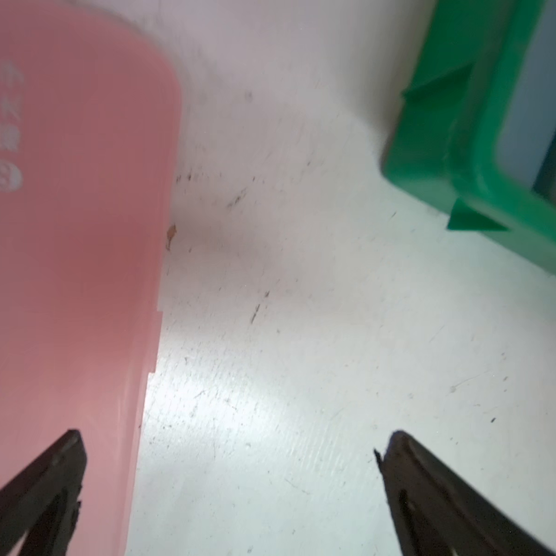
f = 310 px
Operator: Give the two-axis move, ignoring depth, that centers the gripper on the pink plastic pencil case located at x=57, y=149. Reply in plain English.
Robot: Roughly 0.065 meters left and 0.074 meters up.
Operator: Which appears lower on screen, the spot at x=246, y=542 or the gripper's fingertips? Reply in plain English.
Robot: The spot at x=246, y=542 is lower in the image.
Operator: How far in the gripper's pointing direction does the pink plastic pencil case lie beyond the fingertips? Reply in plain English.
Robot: Estimated 0.060 meters.
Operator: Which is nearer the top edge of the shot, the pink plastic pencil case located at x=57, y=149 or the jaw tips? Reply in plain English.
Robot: The pink plastic pencil case located at x=57, y=149 is nearer the top of the shot than the jaw tips.
